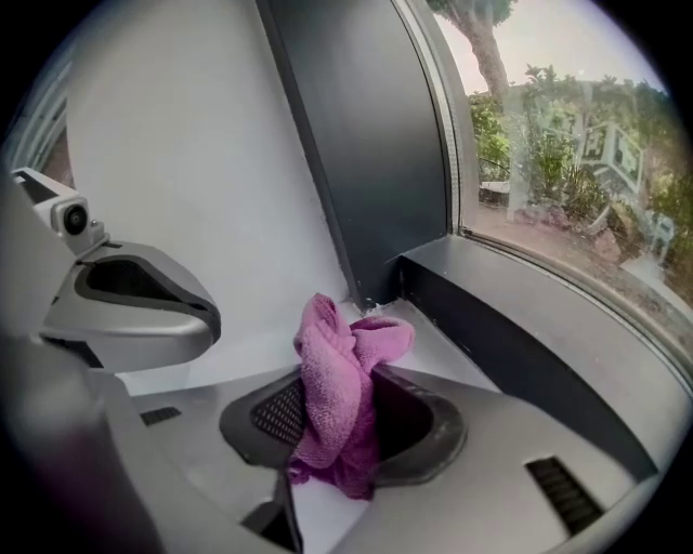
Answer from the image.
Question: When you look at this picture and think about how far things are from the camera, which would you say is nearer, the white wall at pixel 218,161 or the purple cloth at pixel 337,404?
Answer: The purple cloth.

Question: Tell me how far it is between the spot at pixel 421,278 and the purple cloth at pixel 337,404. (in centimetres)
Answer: 10.6 centimetres.

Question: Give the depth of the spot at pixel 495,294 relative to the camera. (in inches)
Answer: 3.0 inches.

